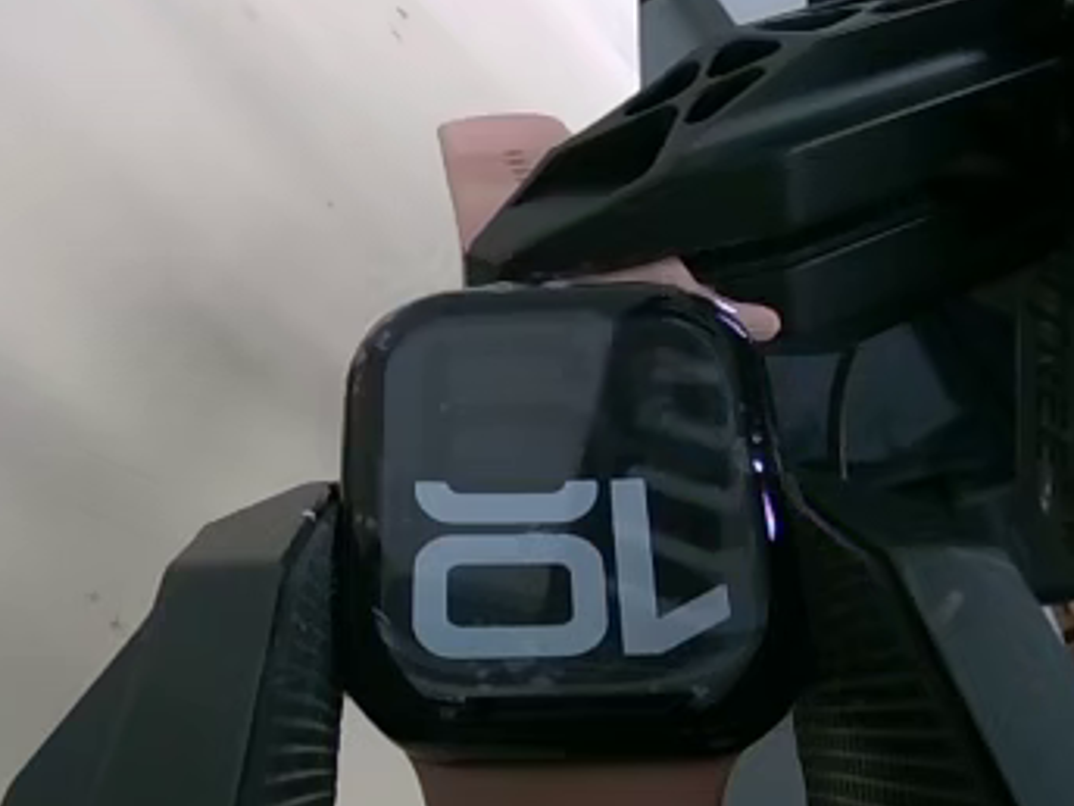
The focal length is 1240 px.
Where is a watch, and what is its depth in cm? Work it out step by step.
Position in the image: (566, 582)
Edge pixels: (344, 521), (785, 521)
Span in the image = 785 - 344 = 441 px
Actual span ≈ 3.2 cm
Depth = focal length * actual span / span in the image = 1240 * 3.2 / 441 = 9.0 cm
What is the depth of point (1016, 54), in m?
0.125
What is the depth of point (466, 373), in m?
0.097
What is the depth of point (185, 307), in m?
0.226
